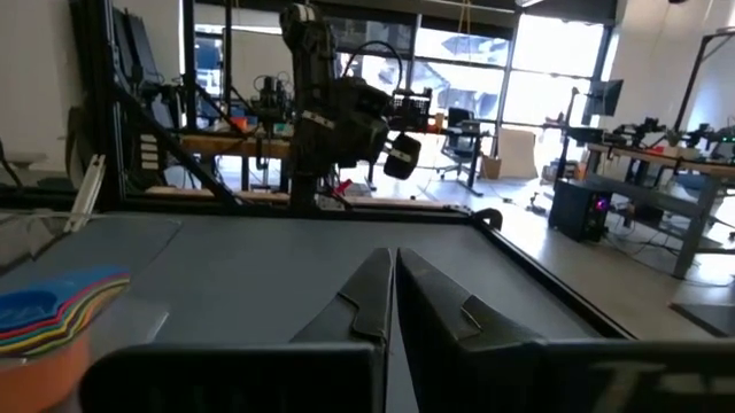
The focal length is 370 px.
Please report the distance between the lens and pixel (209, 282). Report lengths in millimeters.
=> Estimated at 455 mm.
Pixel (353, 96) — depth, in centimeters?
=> 53.9 cm, roughly.
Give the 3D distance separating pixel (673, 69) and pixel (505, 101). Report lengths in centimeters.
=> I'd say 183.3 cm.
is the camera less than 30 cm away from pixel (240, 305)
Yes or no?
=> no
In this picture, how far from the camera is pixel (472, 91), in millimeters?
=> It's 4755 mm away.
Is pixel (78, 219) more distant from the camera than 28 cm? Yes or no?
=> yes
